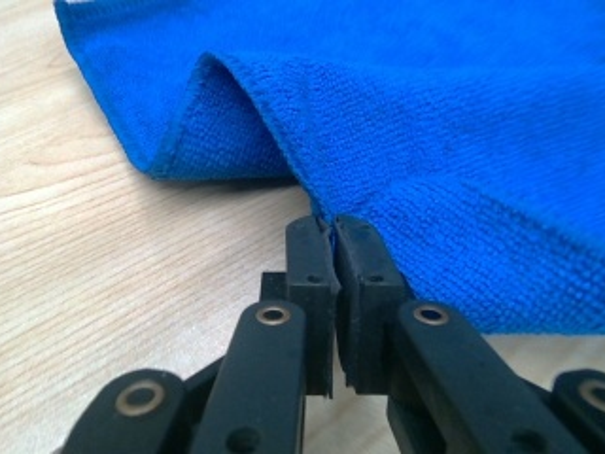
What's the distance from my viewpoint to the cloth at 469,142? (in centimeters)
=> The depth is 13.5 cm.
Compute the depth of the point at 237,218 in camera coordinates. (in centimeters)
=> The point at 237,218 sits about 13.5 cm away.
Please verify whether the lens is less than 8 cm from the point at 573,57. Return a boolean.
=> False
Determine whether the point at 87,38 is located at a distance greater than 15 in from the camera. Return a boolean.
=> False
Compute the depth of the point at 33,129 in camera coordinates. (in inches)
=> 6.1 in from the camera.
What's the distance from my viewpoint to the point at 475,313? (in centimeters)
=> It's roughly 9.3 cm from the lens.
